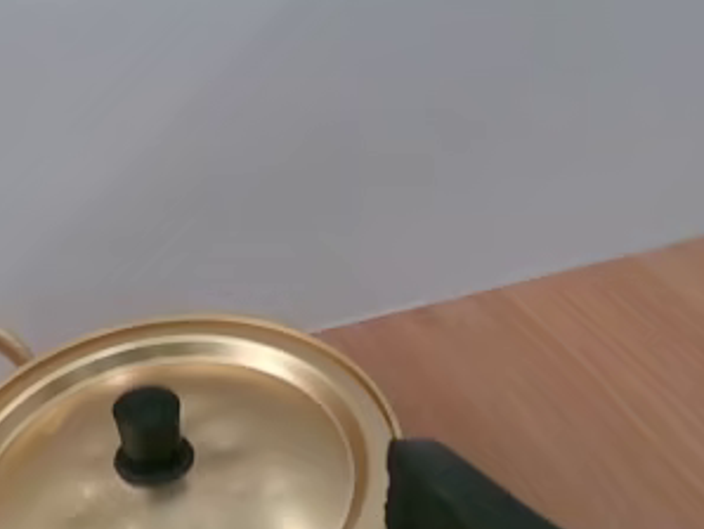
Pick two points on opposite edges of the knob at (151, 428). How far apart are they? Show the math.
Real size ≈ 3.3 cm
Opposite edges: (150, 385), (154, 484)
Apparent size = √((154 − 150)² + (484 − 385)²) = 99 px
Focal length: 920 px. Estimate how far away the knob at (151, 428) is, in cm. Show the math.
Depth = focal length × real size / apparent size = 920 × 3.3 / 99 = 30.7 cm
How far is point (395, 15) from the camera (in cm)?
42.1
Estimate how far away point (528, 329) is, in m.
0.481
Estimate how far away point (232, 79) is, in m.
0.418
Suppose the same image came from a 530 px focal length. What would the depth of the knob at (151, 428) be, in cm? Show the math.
Depth = focal length × real size / apparent size = 530 × 3.3 / 99 = 17.7 cm
